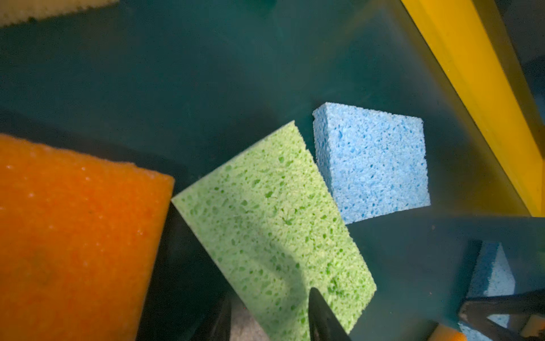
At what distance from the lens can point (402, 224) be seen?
0.176 m

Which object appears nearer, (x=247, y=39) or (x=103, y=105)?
(x=103, y=105)

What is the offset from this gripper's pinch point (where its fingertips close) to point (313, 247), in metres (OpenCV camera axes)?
(0.025, -0.021, 0.006)

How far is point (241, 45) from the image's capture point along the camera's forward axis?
112mm

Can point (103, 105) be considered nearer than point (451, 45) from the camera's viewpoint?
Yes

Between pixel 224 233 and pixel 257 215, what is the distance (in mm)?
16

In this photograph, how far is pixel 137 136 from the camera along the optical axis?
8.7cm

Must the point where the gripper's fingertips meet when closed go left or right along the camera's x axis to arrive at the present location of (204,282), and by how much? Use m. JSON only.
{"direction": "left", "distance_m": 0.031}

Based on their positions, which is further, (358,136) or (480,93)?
(480,93)

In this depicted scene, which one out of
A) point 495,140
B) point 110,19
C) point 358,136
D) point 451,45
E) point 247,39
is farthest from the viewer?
point 495,140

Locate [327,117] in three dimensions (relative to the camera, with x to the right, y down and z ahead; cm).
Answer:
(3.8, -4.2, 12.3)

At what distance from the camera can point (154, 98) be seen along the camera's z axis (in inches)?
3.57

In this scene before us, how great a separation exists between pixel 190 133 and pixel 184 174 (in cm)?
2.0

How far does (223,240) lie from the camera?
0.080 metres

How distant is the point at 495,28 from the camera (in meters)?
0.280

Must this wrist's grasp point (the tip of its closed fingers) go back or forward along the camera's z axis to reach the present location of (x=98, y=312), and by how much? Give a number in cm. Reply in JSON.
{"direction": "back", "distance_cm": 2.9}

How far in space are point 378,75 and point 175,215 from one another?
19.5 centimetres

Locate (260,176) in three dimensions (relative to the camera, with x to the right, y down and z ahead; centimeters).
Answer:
(-0.4, -0.4, 8.8)

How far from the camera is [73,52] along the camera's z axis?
0.078m

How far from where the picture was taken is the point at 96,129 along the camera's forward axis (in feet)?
0.264

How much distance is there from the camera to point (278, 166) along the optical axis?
93 millimetres

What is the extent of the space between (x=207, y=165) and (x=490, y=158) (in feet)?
1.344

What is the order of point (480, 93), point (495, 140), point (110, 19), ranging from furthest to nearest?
point (495, 140) → point (480, 93) → point (110, 19)

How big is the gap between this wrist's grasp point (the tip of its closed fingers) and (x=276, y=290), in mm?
8

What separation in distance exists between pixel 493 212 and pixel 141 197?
0.437m

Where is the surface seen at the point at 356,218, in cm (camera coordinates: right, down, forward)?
(6.0, 2.0, 13.0)

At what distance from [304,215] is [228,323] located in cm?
5.7
